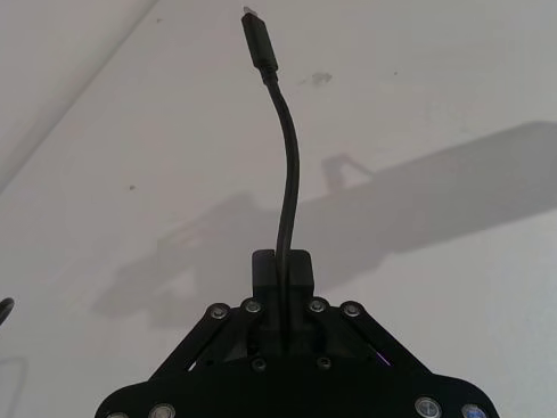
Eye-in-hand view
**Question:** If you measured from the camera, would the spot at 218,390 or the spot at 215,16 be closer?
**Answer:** the spot at 218,390

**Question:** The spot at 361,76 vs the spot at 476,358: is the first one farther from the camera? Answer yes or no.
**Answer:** yes

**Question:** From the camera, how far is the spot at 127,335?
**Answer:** 33.8 cm

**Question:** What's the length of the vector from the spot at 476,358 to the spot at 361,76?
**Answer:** 31.1 cm

